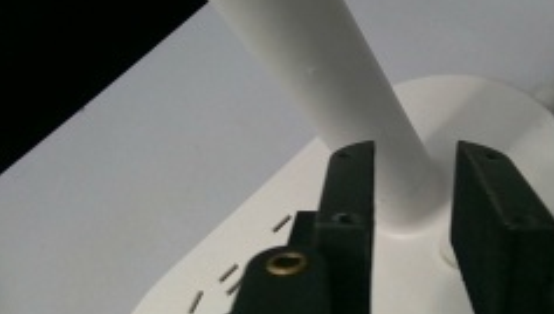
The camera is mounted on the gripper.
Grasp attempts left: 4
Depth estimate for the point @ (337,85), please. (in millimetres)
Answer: roughly 110 mm
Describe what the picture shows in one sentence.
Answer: Two dark gripper jaws are positioned near a thick white cylindrical post that rises at an angle from a white base with small slots, against a pale grey surface with a black area in the upper left corner.
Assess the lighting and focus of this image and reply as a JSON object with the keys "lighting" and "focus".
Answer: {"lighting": "dim", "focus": "slightly soft"}
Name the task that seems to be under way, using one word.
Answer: Grasping
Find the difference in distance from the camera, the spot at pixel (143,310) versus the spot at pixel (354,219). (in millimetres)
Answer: roughly 117 mm
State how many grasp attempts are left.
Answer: 4 grasp attempts
